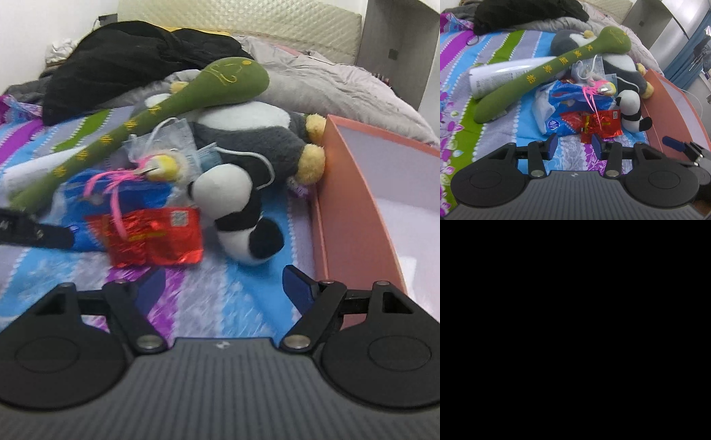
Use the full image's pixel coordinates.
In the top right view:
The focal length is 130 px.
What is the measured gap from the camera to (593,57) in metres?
0.276

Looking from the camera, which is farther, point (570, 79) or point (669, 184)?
point (570, 79)

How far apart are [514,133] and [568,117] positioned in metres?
0.098

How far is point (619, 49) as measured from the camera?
0.305 m

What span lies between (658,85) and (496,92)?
0.399 m

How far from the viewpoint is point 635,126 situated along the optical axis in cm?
26.7

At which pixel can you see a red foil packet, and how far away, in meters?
[602, 123], 0.236 meters

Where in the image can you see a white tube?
(504, 76)

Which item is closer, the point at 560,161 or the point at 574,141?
the point at 560,161

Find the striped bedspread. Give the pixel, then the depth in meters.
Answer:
[491,51], 0.261 meters

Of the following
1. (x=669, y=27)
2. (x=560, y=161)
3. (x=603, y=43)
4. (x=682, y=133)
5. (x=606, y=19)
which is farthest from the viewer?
(x=669, y=27)

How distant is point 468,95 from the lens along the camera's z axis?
180 millimetres

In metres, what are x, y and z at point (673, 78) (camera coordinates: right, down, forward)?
(1.847, -0.526, 1.813)

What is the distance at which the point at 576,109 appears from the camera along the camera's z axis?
23.5 centimetres

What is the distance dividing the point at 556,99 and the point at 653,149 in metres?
0.154

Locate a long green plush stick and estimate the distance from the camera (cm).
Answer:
(558, 62), 23.0 cm

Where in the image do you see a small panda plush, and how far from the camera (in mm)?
(631, 110), 260 mm

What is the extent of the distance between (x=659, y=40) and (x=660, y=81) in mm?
1809

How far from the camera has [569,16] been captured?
45.0 centimetres

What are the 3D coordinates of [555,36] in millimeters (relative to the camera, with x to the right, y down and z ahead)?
(-55, -196, 315)

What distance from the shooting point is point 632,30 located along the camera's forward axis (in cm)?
171.5

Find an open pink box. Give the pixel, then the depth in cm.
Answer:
[677, 110], 23.8 cm

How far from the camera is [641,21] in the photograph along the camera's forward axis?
1574mm
